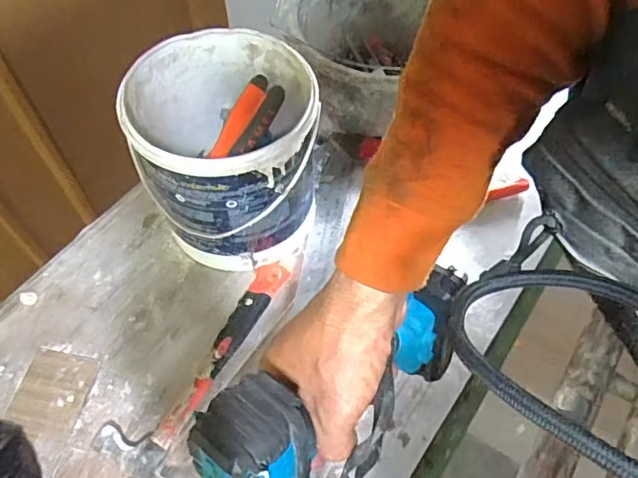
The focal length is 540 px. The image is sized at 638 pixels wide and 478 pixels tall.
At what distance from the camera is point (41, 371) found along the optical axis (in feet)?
1.774

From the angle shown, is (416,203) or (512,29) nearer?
(512,29)

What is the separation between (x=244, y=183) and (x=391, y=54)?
0.343 m

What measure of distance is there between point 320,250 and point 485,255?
19.4cm

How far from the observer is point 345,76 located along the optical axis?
1.890 feet

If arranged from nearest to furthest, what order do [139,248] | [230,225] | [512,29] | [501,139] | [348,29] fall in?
[512,29] → [501,139] → [230,225] → [139,248] → [348,29]

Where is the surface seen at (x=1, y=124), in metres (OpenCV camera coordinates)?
(-0.904, -0.327, 1.527)

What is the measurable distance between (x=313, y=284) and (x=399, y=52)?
0.339 meters

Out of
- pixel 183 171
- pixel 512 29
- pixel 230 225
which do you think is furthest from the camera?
pixel 230 225

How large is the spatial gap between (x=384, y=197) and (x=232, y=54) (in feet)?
1.110

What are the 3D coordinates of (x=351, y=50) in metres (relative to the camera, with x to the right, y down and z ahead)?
(0.043, -0.248, 0.708)

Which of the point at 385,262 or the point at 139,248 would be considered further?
the point at 139,248

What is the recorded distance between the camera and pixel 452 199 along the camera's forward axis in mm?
292

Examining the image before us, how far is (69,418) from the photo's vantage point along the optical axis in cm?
51.7

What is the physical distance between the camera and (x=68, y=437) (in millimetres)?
508

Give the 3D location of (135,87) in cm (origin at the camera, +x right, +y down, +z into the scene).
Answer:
(-17.7, -14.6, 51.9)

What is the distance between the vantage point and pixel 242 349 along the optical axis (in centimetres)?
54.4

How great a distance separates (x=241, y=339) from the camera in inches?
21.39

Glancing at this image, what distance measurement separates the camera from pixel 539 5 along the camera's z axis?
0.252m

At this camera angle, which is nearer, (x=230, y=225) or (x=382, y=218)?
(x=382, y=218)

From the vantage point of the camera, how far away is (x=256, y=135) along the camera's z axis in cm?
52.6

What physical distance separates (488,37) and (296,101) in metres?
0.335

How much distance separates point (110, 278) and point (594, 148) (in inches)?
20.88
